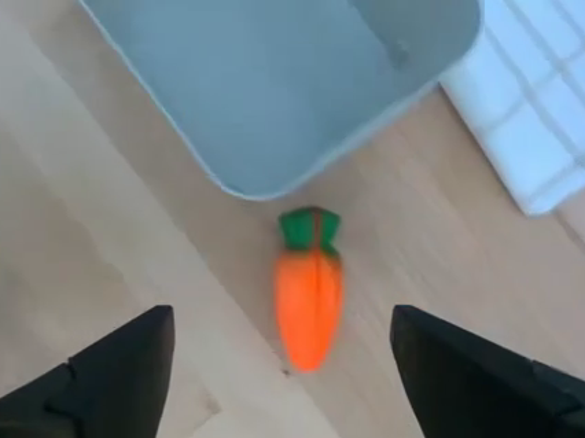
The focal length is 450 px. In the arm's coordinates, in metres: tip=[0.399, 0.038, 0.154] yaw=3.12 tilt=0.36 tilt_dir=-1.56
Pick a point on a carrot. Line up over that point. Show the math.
Carrot: pixel (308, 276)
Spot straight below the gripper: (268, 287)
Offset right in the picture ≈ 0.020 m
Offset up in the picture ≈ 0.007 m
Picture right, in the arm's axes = (cos(yaw), sin(yaw)) = (cos(3.12), sin(3.12)) = (-1.000, 0.022)
Picture up, in the arm's axes = (-sin(yaw), cos(yaw)) = (-0.022, -1.000)
Move = offset right · picture right + offset up · picture up = 0.020 · (-1.000, 0.022) + 0.007 · (-0.022, -1.000) = (-0.020, -0.007) m
New position = tip + move = (0.399, 0.038) + (-0.020, -0.007) = (0.379, 0.031) m
Length of the move = √((-0.020)² + (-0.007)²) = 0.021 m
Lined up before moving (within 0.02 m)? 0.021 ≥ 0.02, so no
